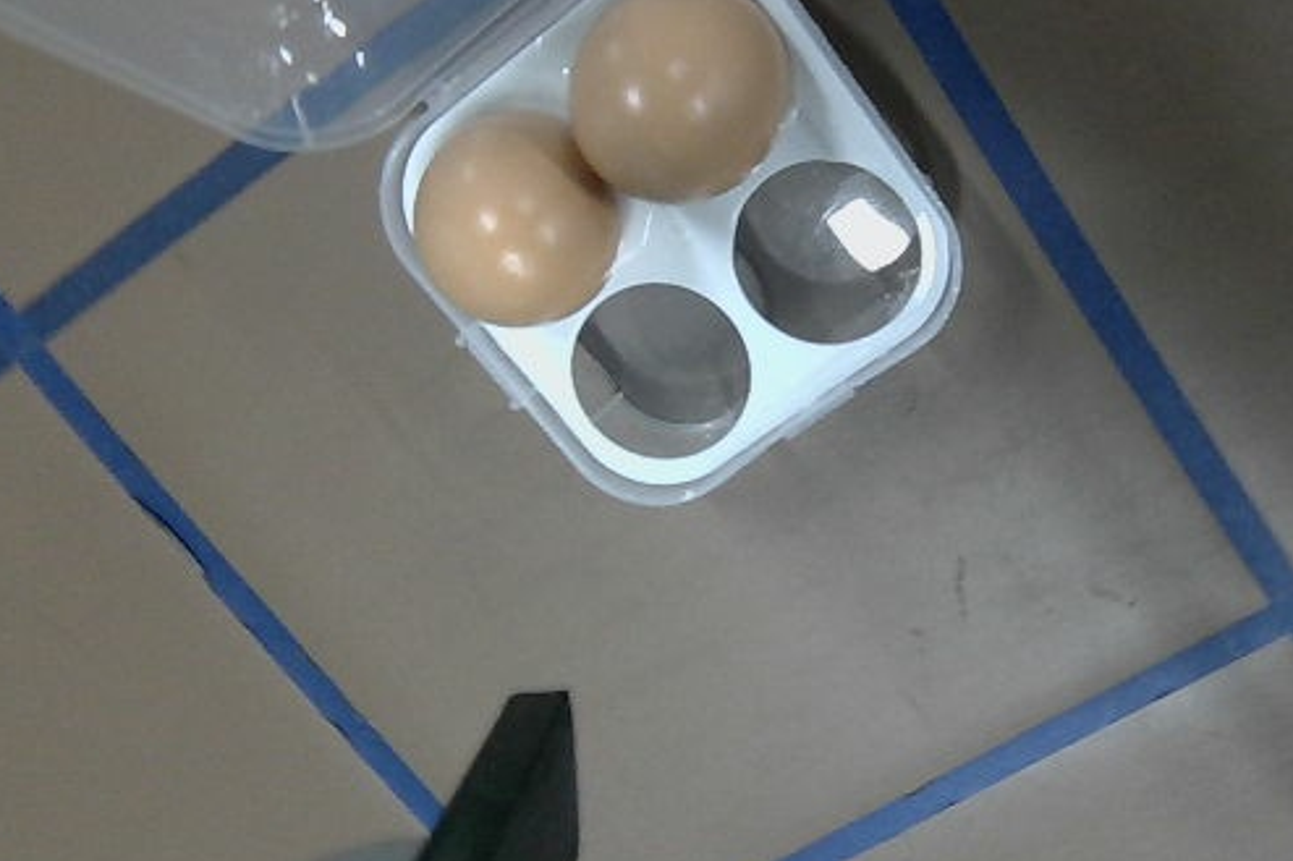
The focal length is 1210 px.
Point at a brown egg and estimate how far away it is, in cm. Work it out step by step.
Pixel: (681, 69)
Edges: (571, 87), (789, 87)
Apparent span = 789 - 571 = 218 px
True span ≈ 4.1 cm
Distance from the camera = focal length × true span / apparent span = 1210 × 4.1 / 218 = 22.8 cm
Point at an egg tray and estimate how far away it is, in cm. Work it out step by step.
Pixel: (755, 302)
Edges: (519, 17), (807, 422)
Apparent span = √((807 - 519)² + (422 - 17)²) = 497 px
True span ≈ 10.5 cm
Distance from the camera = focal length × true span / apparent span = 1210 × 10.5 / 497 = 25.6 cm
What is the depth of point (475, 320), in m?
0.264
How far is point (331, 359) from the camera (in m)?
0.307
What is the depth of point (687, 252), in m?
0.261
